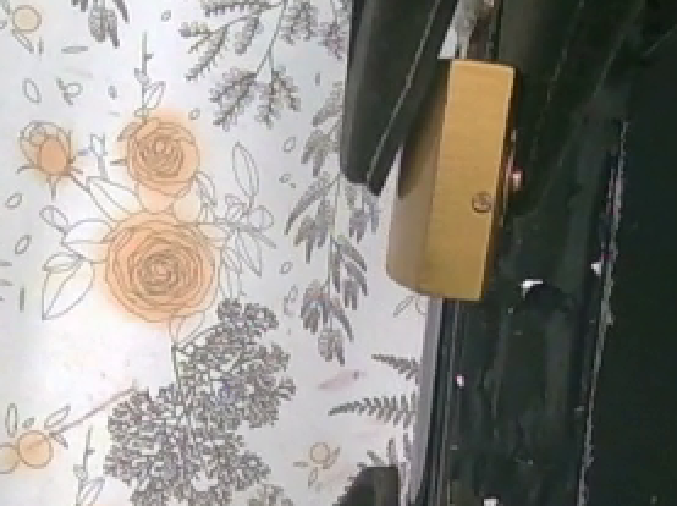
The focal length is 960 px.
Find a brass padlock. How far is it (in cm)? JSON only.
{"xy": [453, 187], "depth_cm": 10.7}
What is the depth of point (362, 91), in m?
0.108
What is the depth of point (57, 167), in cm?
33.7
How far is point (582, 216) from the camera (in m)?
0.417
